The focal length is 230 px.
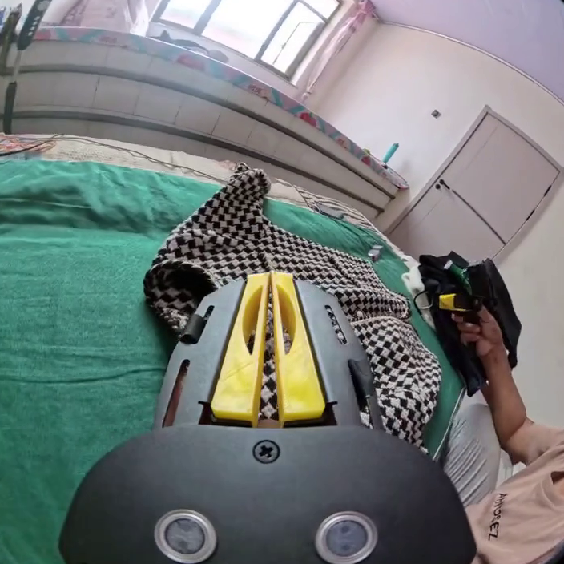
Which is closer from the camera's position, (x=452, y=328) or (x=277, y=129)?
(x=452, y=328)

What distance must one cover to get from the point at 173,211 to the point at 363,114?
128.55 inches

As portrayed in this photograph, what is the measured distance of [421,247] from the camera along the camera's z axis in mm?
2273

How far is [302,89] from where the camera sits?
242.9 centimetres

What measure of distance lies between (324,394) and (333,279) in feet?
1.510

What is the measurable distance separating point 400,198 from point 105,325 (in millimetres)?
2921

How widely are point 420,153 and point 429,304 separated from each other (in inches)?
92.40

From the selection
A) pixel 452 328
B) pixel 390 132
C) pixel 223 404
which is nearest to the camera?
pixel 223 404

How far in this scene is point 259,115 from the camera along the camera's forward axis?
45.91 inches

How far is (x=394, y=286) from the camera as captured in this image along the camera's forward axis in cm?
76.5

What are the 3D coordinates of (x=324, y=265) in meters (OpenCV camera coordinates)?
(0.104, -0.040, 0.546)

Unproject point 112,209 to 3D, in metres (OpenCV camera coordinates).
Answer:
(-0.302, -0.130, 0.321)

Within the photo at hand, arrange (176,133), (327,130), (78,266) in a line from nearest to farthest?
1. (78,266)
2. (176,133)
3. (327,130)

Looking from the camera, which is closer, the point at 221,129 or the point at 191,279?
the point at 191,279

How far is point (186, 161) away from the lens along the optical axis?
60.4 cm

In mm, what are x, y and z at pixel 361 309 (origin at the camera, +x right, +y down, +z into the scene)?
(179, 62, 486)

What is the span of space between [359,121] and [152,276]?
3.386 meters

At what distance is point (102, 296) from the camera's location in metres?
0.225

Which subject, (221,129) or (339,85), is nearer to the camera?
(221,129)

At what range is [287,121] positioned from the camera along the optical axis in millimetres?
1270

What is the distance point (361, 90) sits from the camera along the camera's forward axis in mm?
2399

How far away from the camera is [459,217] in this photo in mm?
1928

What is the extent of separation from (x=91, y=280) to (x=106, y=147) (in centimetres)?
49.9
